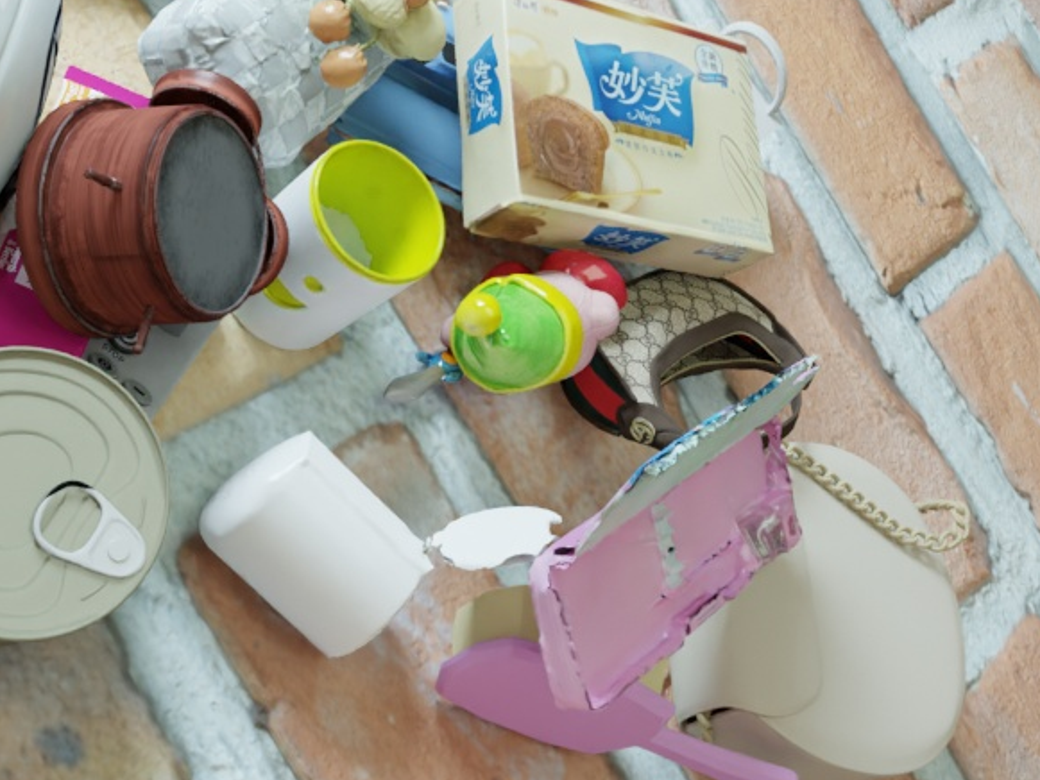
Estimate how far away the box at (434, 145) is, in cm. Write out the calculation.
Opposite edges: (361, 94), (650, 269)
True size ≈ 21.1 cm
Size in the image = √((650 − 361)² + (269 − 94)²) = 338 px
Focal length ≈ 1640 px
Depth = focal length × true size / size in the image = 1640 × 21.1 / 338 = 102.4 cm
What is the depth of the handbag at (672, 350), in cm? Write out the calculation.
Opposite edges: (576, 412), (755, 298)
True size ≈ 13.4 cm
Size in the image = √((755 − 576)² + (412 − 298)²) = 212 px
Depth = focal length × true size / size in the image = 1640 × 13.4 / 212 = 103.7 cm
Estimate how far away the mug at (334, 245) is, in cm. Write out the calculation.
Opposite edges: (233, 315), (431, 184)
True size ≈ 12.9 cm
Size in the image = √((431 − 233)² + (315 − 184)²) = 237 px
Depth = focal length × true size / size in the image = 1640 × 12.9 / 237 = 89.3 cm
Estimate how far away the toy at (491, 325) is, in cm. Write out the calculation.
Opposite edges: (388, 384), (618, 326)
True size ≈ 13.6 cm
Size in the image = √((618 − 388)² + (384 − 326)²) = 237 px
Depth = focal length × true size / size in the image = 1640 × 13.6 / 237 = 94.1 cm
